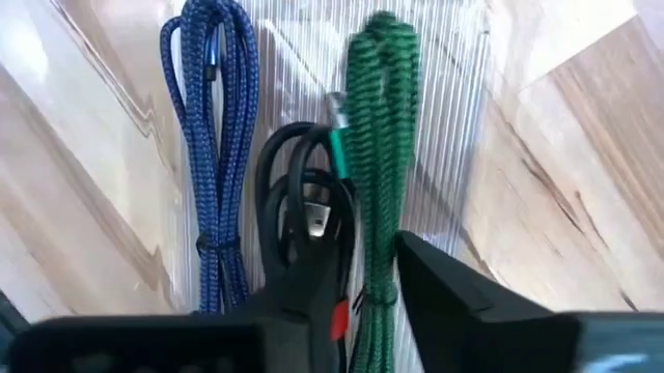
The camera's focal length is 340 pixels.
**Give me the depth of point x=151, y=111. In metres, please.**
0.142 m

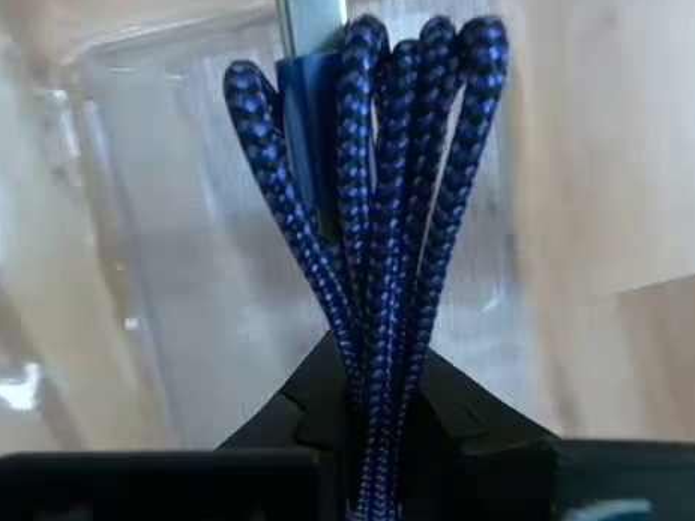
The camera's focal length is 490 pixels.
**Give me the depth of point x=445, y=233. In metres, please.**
0.068 m

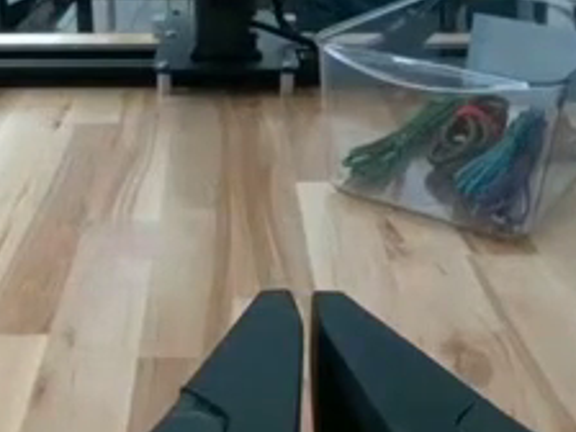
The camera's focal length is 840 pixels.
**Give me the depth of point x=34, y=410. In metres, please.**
0.349 m

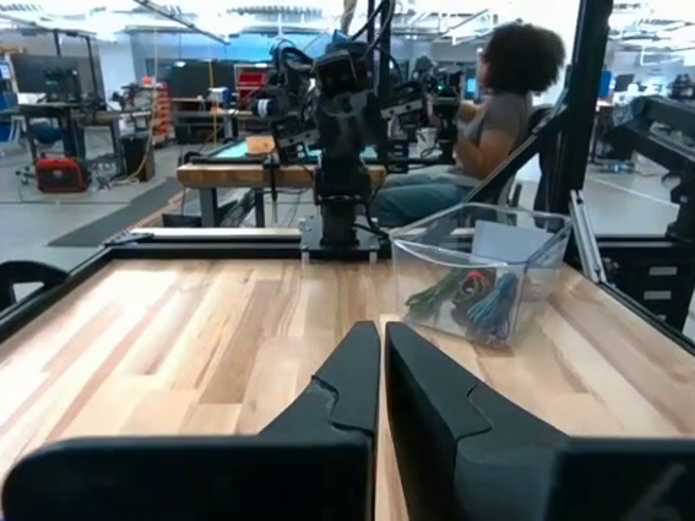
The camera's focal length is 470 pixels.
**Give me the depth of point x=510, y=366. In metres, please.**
0.459 m

